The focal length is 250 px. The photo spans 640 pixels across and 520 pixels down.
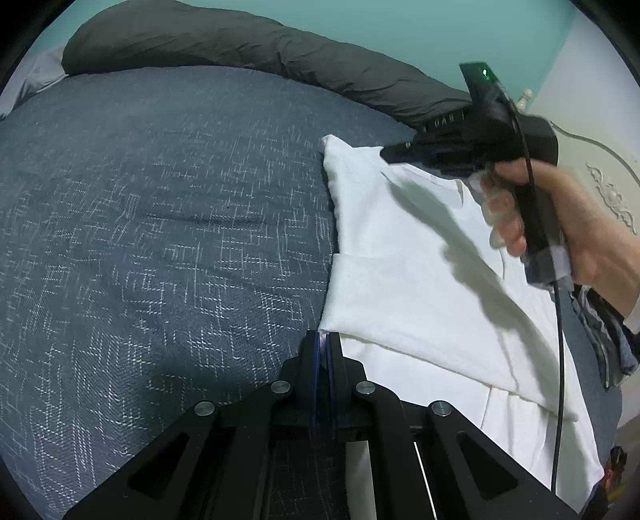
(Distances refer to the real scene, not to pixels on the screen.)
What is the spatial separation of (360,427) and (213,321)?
0.09 meters

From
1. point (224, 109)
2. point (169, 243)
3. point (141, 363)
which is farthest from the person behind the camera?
point (224, 109)

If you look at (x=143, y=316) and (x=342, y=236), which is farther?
(x=342, y=236)

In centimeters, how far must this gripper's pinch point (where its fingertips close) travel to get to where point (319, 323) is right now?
0.9

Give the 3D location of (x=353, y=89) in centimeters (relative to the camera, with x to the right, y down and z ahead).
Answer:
(10.6, -53.8, 59.3)

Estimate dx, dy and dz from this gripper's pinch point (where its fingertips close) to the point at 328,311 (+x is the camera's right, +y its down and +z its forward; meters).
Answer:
(0.006, -0.011, 0.011)

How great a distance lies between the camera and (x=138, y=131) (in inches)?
7.64

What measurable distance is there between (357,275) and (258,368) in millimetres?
89

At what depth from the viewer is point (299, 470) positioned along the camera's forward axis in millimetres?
84

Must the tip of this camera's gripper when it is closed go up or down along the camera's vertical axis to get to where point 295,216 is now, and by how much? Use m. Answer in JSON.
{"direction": "up", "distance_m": 0.076}

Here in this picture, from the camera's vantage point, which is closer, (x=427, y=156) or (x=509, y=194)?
(x=509, y=194)

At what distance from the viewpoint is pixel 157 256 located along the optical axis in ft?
0.41

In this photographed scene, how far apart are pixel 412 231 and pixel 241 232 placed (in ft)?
0.54

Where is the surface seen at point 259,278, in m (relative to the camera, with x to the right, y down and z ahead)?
(-0.034, 0.005, 0.143)

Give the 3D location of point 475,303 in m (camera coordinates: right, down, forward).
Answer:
(0.152, 0.032, 0.203)

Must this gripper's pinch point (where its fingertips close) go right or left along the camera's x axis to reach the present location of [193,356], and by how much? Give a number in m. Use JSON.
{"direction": "left", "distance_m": 0.059}

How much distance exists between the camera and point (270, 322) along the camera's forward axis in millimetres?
129

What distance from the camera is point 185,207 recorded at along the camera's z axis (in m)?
0.16

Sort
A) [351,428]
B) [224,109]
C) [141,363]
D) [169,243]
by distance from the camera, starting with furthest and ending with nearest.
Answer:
[224,109]
[169,243]
[141,363]
[351,428]

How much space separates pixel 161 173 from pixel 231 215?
0.272 feet

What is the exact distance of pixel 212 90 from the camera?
1.084 ft

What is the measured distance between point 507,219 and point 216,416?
0.24 meters

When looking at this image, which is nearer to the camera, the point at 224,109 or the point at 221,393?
the point at 221,393

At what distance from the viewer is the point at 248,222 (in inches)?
6.61

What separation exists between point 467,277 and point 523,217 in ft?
0.29

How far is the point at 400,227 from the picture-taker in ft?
0.75

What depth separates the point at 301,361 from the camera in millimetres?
98
